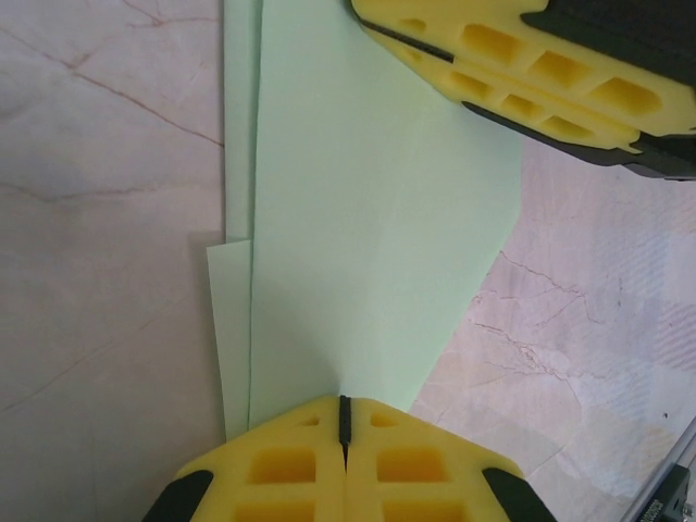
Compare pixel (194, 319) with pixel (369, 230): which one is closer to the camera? Pretty sure it's pixel (194, 319).
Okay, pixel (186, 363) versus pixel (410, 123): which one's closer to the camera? Pixel (186, 363) is nearer.
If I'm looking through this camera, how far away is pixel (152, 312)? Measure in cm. 6.7 cm from the camera.
